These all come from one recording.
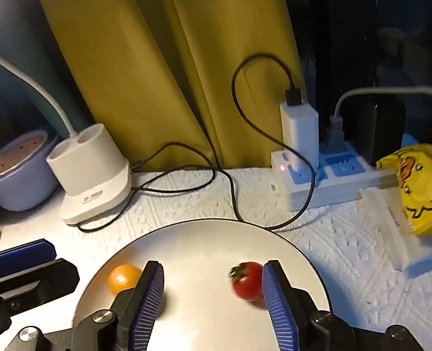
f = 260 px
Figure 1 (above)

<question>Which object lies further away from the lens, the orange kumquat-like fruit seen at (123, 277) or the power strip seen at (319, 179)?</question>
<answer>I think the power strip.</answer>
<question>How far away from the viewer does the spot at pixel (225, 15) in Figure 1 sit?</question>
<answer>I'd estimate 20 centimetres.</answer>
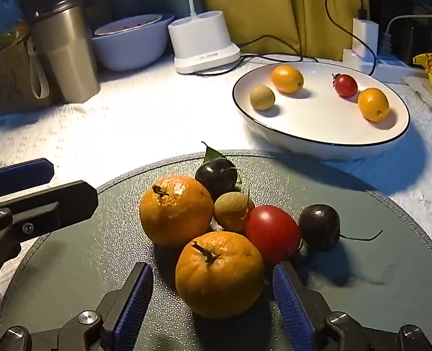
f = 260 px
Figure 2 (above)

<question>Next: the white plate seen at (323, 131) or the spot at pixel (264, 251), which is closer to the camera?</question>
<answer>The spot at pixel (264, 251) is in front.</answer>
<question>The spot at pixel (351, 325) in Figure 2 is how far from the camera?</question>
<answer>Roughly 6 centimetres from the viewpoint.</answer>
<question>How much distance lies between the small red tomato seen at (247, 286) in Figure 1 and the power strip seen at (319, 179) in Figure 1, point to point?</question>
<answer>12 centimetres or so.</answer>
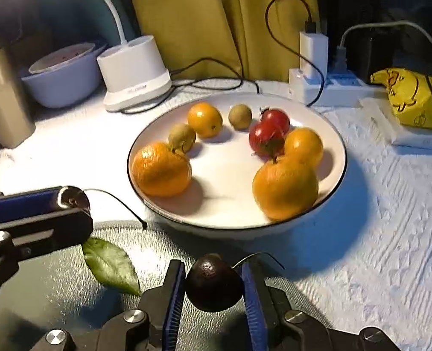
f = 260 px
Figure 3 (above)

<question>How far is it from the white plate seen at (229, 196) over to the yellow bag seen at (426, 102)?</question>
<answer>About 21 centimetres.</answer>
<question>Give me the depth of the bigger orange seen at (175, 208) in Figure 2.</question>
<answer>I'd say 13 centimetres.</answer>
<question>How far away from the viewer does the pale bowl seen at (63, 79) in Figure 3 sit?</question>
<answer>Maybe 31 centimetres.</answer>
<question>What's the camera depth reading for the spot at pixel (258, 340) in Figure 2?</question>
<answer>Depth: 11 centimetres.</answer>
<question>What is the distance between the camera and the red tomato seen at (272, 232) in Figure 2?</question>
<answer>Its depth is about 13 centimetres.</answer>
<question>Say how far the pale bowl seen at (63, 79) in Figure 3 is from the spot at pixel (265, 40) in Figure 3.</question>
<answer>Somewhere around 28 centimetres.</answer>
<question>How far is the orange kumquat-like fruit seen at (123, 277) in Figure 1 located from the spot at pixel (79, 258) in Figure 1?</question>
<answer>My estimate is 9 centimetres.</answer>
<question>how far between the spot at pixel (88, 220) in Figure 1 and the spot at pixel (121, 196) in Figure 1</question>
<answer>About 5 centimetres.</answer>
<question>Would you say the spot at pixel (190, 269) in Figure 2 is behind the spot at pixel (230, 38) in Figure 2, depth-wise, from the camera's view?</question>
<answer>no</answer>
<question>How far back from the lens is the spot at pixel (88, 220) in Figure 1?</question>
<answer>Roughly 28 centimetres.</answer>
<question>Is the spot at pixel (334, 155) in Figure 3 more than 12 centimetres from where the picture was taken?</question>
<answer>yes</answer>
